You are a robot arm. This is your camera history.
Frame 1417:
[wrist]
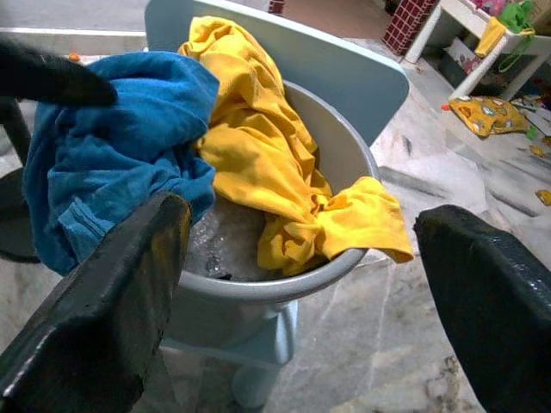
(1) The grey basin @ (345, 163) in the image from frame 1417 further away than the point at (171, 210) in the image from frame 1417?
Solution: yes
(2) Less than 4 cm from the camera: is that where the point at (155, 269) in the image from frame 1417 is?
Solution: no
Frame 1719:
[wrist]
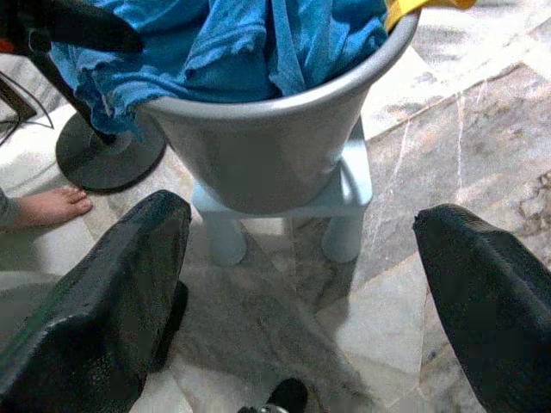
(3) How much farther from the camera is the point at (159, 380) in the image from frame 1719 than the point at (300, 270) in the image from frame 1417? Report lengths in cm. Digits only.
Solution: 34.7
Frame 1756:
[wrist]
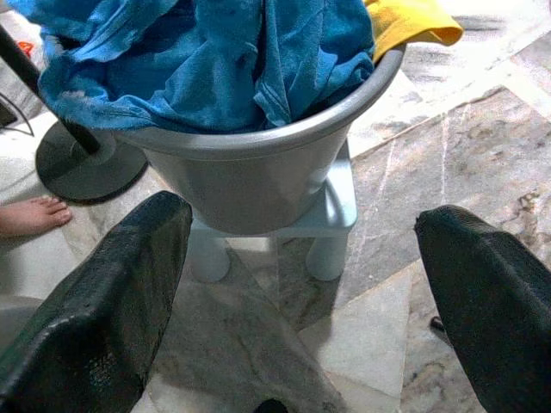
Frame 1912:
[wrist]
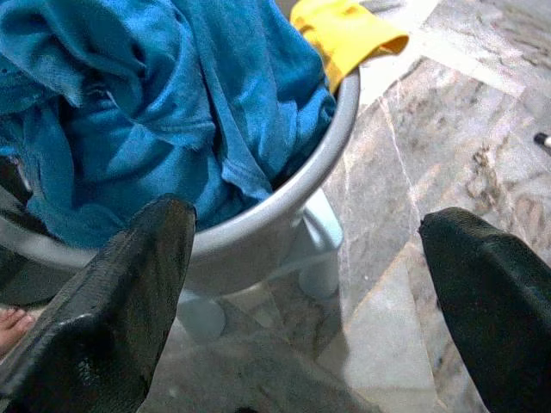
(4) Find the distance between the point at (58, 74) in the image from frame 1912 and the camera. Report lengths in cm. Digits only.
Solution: 17.2
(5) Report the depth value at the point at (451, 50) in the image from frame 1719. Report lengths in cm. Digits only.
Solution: 103.7
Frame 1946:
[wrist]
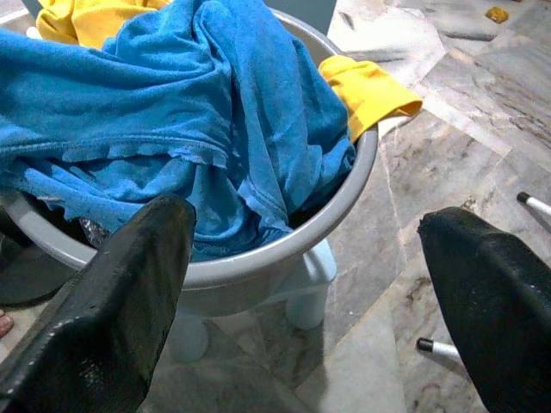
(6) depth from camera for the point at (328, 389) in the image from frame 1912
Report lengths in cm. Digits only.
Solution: 71.0
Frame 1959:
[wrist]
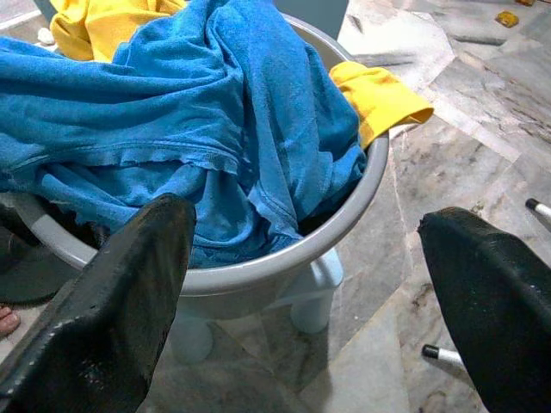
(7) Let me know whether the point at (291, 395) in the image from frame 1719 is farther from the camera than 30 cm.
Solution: yes
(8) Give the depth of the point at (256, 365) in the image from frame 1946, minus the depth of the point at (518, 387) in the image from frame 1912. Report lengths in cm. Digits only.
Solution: 68.7
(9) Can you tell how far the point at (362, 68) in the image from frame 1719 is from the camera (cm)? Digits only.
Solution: 27.2
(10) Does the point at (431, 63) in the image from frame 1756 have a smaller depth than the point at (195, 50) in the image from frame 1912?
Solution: no
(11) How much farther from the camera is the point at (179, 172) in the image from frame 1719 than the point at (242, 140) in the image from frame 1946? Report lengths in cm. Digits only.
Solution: 65.9
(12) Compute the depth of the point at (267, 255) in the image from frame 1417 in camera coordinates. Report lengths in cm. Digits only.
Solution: 38.6
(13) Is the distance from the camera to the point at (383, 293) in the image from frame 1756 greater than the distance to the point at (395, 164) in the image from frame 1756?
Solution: no
